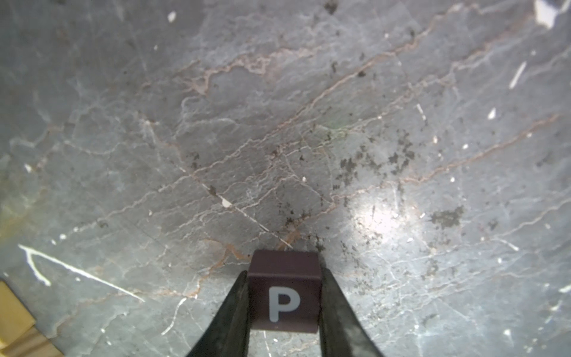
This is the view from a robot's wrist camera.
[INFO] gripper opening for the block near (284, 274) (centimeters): 3.0
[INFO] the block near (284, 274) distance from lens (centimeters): 8.2
